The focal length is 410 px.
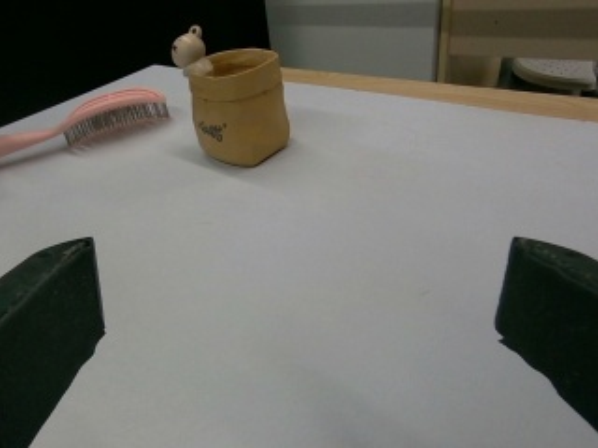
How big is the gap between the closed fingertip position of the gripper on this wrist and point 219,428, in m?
0.097

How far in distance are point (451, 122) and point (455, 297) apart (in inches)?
7.94

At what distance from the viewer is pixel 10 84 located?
43.62 inches

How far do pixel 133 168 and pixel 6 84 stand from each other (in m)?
1.072

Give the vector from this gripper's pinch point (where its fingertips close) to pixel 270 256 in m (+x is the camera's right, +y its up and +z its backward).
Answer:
(-0.016, -0.013, -0.131)

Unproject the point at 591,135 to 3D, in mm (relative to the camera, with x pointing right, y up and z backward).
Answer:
(206, 63, -308)

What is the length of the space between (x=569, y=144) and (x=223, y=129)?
250 mm

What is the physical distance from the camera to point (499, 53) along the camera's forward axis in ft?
4.383

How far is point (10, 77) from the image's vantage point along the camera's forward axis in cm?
110.2

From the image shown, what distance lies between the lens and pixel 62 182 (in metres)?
0.364

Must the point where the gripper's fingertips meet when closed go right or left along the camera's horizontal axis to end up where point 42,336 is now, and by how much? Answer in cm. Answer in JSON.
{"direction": "left", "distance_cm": 4.2}

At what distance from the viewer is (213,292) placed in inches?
8.87

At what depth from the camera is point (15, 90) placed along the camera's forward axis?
1124mm

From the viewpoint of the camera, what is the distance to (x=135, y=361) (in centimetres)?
19.3

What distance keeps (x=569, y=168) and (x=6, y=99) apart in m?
1.368

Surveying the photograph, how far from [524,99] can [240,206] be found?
0.312m

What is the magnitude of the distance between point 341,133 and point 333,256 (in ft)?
0.538

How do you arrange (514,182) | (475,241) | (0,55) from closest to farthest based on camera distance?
(475,241) < (514,182) < (0,55)

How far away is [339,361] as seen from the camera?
182 mm

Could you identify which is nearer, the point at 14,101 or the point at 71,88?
the point at 14,101

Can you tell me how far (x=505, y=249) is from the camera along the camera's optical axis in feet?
0.740

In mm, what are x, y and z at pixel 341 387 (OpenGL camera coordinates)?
(17, -68, -172)

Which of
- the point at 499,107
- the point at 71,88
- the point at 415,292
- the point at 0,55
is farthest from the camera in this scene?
the point at 71,88

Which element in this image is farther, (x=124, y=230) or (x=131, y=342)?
(x=124, y=230)

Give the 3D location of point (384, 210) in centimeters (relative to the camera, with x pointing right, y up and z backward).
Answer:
(5.4, 0.9, -26.8)

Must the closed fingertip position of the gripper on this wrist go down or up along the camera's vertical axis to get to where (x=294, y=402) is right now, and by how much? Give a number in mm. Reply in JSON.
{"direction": "down", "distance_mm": 68}

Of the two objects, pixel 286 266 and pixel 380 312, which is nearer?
pixel 380 312
